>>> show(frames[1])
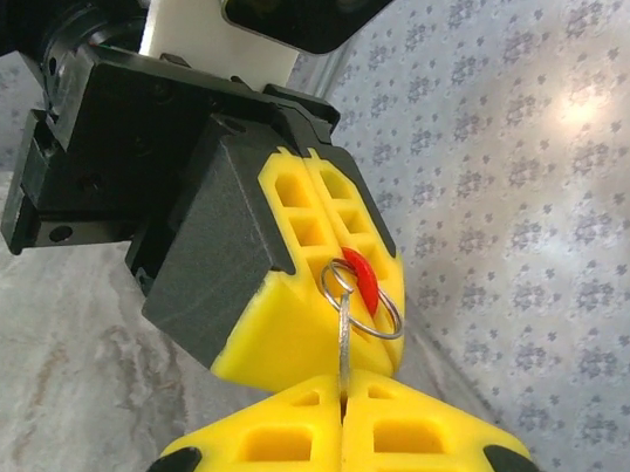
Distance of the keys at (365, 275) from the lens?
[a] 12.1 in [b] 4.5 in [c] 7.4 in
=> b
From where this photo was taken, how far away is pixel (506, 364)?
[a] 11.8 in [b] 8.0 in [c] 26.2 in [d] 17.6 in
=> c
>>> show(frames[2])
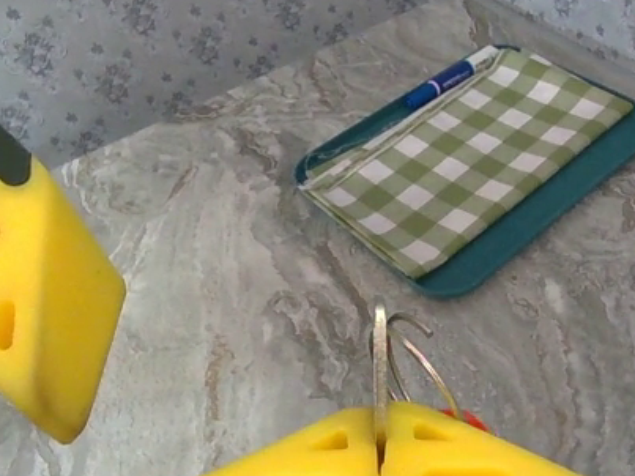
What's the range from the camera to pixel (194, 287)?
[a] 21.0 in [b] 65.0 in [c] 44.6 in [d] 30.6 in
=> a
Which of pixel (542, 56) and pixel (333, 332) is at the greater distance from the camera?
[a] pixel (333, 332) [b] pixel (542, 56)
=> b
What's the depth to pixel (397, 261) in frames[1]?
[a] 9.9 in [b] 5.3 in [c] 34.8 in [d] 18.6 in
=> b
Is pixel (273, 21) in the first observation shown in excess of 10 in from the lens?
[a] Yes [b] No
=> b
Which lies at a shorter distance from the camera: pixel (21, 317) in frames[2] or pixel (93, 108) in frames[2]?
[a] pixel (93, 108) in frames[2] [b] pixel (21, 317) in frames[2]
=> b
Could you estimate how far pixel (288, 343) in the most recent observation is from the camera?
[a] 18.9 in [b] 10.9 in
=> a
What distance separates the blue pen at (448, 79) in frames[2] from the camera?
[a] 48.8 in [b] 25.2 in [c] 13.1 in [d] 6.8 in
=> b
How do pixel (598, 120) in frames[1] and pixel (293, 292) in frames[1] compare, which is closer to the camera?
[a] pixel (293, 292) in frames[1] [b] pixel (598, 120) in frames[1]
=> a
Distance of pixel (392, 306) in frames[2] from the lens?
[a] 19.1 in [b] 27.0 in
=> a
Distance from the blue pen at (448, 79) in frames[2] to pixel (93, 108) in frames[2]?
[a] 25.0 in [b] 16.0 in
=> b
